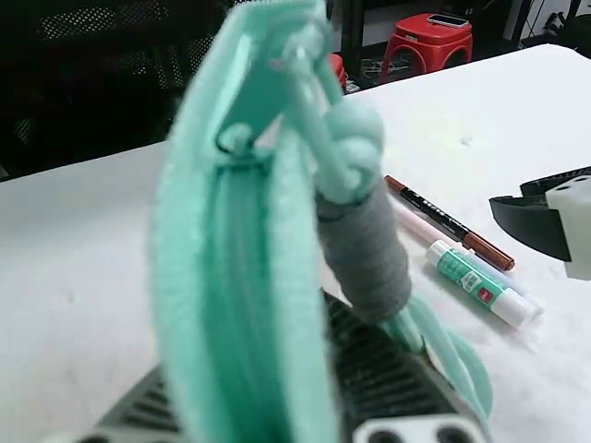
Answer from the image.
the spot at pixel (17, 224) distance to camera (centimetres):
40.7
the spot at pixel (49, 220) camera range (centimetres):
40.8
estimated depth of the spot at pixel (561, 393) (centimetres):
26.4
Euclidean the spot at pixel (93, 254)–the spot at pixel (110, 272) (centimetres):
3.1
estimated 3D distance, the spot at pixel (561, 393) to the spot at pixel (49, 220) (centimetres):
44.7
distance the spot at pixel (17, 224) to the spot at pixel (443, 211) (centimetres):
41.2
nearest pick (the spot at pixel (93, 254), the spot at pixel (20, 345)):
spot at pixel (20, 345)
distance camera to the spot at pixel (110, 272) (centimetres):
35.2
